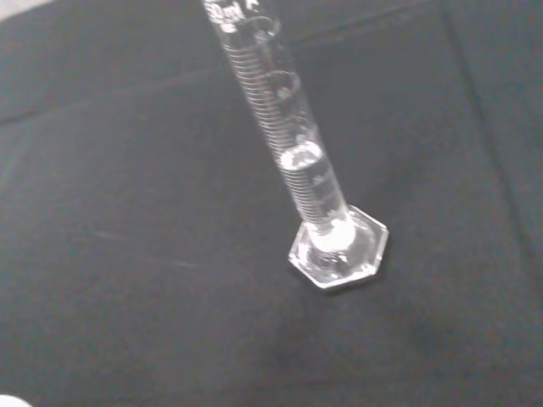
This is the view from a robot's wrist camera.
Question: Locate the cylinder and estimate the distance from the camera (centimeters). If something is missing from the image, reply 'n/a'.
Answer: 296,161, 26.0 cm

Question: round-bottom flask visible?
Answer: Nope

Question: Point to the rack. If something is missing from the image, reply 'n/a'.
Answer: n/a

